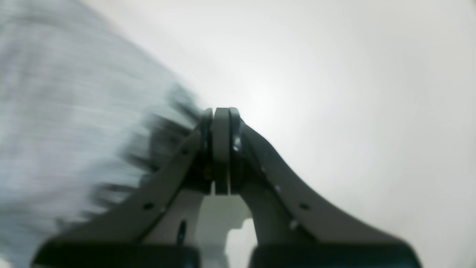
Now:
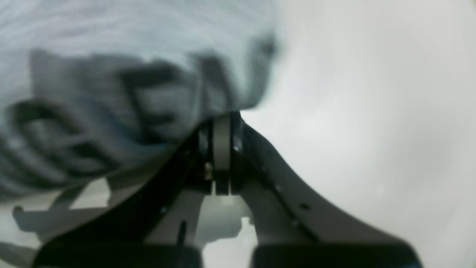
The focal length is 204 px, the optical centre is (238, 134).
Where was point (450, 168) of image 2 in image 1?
[315, 160]
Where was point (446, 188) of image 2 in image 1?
[319, 175]
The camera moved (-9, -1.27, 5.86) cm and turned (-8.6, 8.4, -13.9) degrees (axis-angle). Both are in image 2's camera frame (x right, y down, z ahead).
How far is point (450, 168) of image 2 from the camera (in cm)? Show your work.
Same point in image 1: (315, 160)
Lens distortion: small
Corrected for the turn = (315, 160) rotated by (8.6, -8.4, 13.9) degrees = (278, 142)
Parallax in x = 278 − 450 = -172 px
Pixels from centre = 278 − 238 = 40 px
Depth = (focal length × move right − pixels from centre × move ahead) / parallax = (204 × (-9) − 40 × 5.86) / (-172) = (-1836 − 234.4) / (-172) = -2070.4 / (-172) = 12.0 cm
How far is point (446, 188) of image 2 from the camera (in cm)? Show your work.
Same point in image 1: (319, 175)
Lens distortion: small
Corrected for the turn = (319, 175) rotated by (8.6, -8.4, 13.9) degrees = (277, 157)
Parallax in x = 277 − 446 = -169 px
Pixels from centre = 277 − 238 = 39 px
Depth = (focal length × move right − pixels from centre × move ahead) / parallax = (204 × (-9) − 39 × 5.86) / (-169) = (-1836 − 228.54) / (-169) = -2064.54 / (-169) = 12.2 cm
